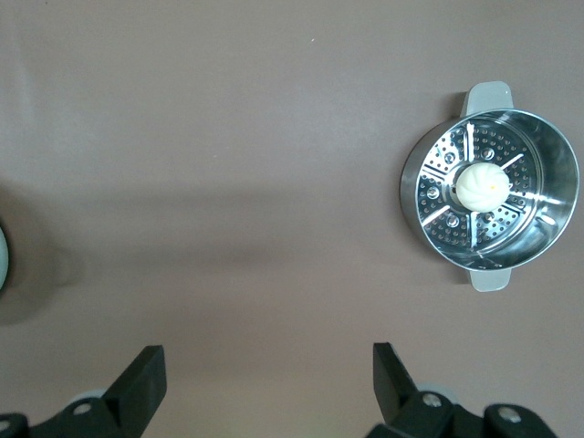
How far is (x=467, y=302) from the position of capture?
0.619 m

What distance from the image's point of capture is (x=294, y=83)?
0.552m

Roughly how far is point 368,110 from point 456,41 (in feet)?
0.555

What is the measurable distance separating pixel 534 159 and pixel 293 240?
1.360ft

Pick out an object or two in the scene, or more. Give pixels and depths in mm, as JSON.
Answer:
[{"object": "steel steamer pot", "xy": [538, 205], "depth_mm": 577}]

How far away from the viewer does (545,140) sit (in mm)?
527

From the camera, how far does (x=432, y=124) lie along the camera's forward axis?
1.847ft

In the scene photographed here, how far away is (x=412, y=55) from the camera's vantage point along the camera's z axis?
54.4cm

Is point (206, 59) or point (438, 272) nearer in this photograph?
point (206, 59)

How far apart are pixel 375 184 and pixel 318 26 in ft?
0.854

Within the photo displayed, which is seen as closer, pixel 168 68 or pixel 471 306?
pixel 168 68

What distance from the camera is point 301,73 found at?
0.549m

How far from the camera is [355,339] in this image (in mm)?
630

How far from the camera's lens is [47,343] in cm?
62.7

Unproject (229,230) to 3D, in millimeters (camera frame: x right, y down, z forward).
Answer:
(-109, 17, 593)

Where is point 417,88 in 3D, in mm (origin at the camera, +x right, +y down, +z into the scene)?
(194, -208, 553)

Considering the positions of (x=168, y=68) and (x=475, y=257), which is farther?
(x=475, y=257)

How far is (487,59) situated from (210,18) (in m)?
0.433
